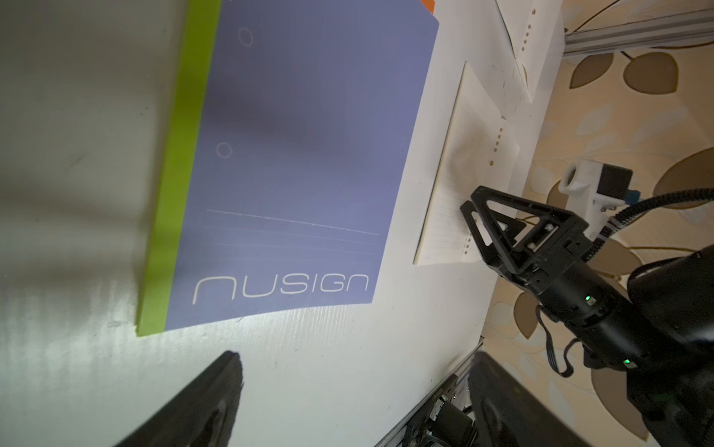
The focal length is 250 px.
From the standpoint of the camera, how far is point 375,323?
0.840ft

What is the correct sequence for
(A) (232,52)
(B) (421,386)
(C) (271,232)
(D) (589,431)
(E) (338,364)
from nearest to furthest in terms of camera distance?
(A) (232,52) < (C) (271,232) < (E) (338,364) < (B) (421,386) < (D) (589,431)

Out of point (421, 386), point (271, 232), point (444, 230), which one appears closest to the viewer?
point (271, 232)

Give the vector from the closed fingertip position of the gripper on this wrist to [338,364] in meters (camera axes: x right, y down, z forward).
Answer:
(-0.016, 0.071, 0.132)

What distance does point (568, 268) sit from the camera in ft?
0.81

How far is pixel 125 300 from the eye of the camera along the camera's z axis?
10.5 cm

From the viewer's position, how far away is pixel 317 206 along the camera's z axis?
6.53 inches

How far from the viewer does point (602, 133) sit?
56.5 cm

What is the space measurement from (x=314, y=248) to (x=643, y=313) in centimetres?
31.1

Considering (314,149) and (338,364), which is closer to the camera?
(314,149)

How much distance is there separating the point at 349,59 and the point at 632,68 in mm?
748

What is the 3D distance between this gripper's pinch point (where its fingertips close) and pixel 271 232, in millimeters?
84

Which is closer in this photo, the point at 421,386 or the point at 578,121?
the point at 421,386

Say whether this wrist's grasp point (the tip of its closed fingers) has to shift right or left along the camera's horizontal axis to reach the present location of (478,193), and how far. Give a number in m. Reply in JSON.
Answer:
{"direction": "right", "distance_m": 0.129}

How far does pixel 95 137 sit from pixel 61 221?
1.17 inches

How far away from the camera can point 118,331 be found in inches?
4.15

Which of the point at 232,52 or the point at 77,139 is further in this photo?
the point at 232,52

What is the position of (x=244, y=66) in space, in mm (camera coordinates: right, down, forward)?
(-52, -68, 116)

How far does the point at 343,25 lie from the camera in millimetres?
147

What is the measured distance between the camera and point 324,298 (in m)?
0.19

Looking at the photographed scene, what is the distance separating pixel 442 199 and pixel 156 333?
0.906 ft

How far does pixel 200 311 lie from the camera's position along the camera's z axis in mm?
128

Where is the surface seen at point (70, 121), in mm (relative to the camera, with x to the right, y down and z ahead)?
(-95, -31, 83)

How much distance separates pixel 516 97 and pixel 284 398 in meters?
0.49

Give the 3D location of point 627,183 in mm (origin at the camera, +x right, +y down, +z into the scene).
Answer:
(269, -37, 246)

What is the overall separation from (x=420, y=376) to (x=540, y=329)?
427 mm

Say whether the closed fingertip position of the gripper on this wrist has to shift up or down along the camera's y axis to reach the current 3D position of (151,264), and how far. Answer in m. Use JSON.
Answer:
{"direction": "up", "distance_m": 0.033}
